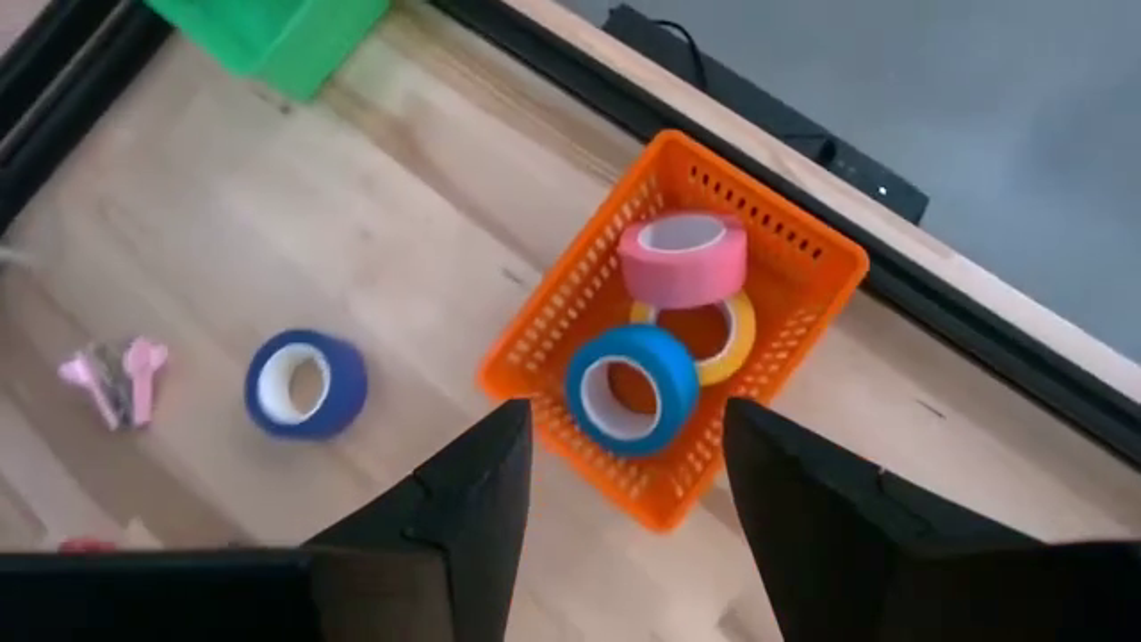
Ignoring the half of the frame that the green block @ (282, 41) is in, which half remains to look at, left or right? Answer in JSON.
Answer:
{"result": "right"}
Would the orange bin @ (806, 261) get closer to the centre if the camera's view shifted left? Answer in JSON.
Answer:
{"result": "no"}
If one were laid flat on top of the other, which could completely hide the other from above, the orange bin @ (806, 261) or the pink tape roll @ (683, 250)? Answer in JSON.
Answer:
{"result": "the orange bin"}
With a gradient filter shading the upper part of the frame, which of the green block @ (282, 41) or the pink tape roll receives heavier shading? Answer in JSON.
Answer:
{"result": "the green block"}
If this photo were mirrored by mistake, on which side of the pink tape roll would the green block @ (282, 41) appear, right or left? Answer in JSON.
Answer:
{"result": "right"}
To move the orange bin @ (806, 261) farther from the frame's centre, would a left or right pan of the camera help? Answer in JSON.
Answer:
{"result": "left"}
